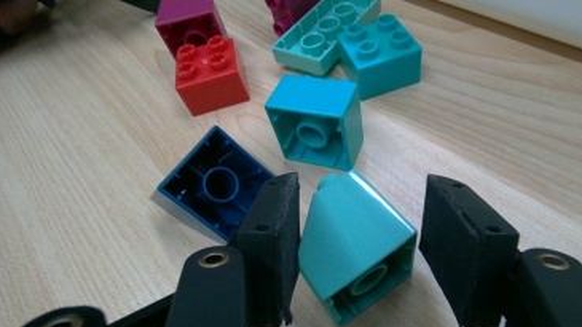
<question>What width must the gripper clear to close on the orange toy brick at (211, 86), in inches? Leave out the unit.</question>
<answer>1.3</answer>
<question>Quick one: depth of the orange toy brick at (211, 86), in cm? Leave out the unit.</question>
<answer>17.0</answer>
